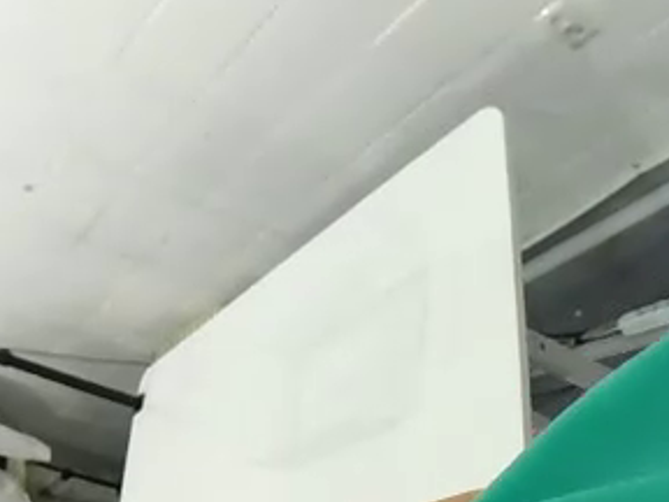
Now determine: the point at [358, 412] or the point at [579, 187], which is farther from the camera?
point at [579, 187]
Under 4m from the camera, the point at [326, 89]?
Yes.
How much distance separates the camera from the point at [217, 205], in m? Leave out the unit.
2.16
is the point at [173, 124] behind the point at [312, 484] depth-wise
Yes.
